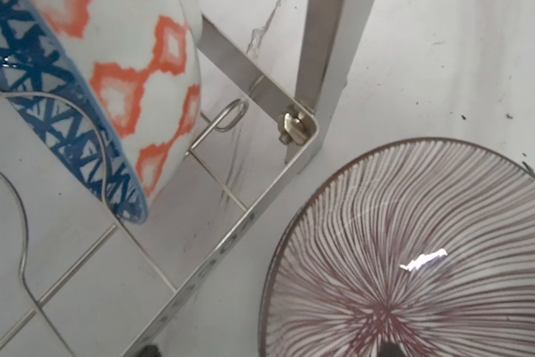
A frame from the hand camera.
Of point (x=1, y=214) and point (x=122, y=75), point (x=122, y=75) is higher.
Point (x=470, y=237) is 5.0 cm above the work surface.
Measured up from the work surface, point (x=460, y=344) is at 3.4 cm.
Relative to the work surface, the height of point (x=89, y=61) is 12.2 cm.
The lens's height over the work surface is 20.4 cm.
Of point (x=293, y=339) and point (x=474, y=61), point (x=474, y=61) is lower.
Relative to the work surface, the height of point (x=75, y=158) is 3.2 cm.
